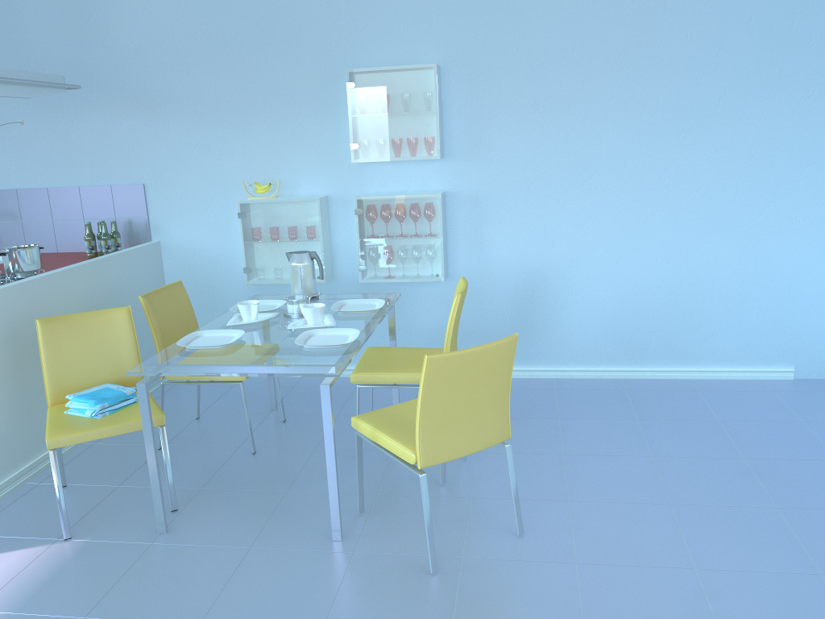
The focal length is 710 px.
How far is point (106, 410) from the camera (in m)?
2.65
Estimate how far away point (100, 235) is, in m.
3.85
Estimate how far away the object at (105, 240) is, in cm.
382.8
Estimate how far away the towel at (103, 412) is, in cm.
267.0
